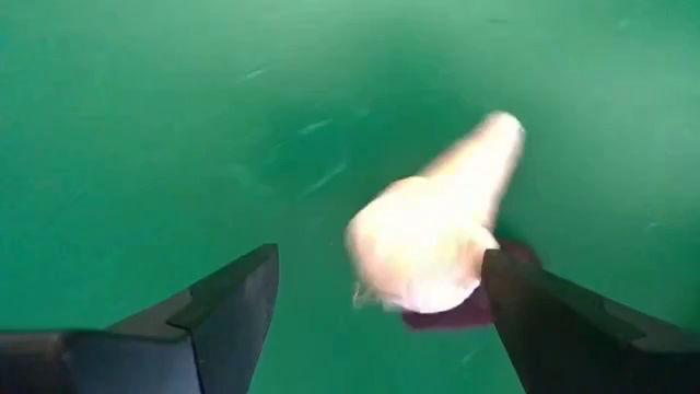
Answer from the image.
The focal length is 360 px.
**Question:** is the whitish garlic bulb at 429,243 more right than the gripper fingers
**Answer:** yes

